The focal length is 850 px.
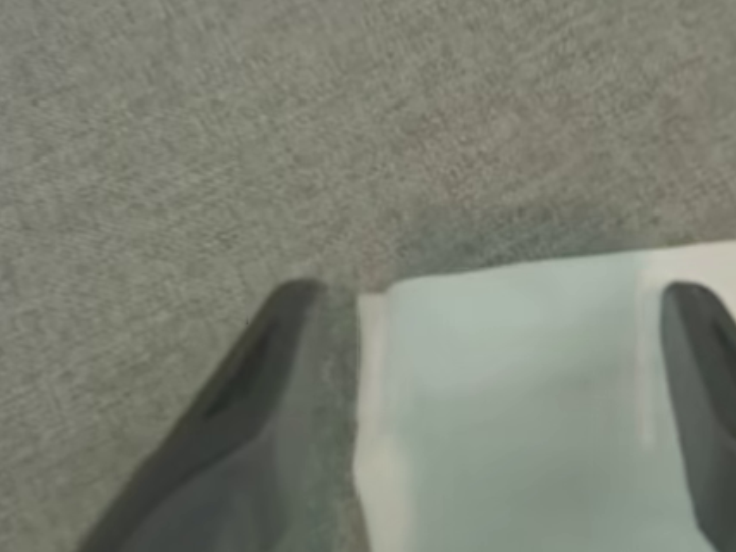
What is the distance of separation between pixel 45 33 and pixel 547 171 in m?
0.083

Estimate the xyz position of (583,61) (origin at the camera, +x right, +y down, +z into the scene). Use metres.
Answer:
(0.032, -0.032, 0.120)

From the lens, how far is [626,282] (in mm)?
114

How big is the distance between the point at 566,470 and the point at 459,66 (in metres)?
0.060

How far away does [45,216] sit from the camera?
5.13 inches

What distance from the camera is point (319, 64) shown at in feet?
0.417

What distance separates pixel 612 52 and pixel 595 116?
0.034 ft

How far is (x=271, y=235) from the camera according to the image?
0.124 meters

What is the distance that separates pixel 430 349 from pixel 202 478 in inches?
1.75

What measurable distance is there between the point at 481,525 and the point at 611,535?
0.057 feet

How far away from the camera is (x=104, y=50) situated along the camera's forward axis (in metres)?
0.135

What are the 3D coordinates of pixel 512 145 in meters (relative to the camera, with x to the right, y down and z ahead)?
(0.021, -0.019, 0.120)

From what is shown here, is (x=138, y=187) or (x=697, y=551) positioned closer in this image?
(x=697, y=551)

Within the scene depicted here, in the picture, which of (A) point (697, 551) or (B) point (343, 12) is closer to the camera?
(A) point (697, 551)

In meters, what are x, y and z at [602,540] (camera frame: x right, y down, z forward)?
(0.031, 0.035, 0.110)

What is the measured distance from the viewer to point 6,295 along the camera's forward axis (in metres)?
0.129

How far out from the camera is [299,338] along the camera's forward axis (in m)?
0.097

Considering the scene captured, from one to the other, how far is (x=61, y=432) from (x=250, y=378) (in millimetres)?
46

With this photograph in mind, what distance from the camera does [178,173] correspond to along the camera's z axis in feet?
0.420

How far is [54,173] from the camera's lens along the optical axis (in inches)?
5.18
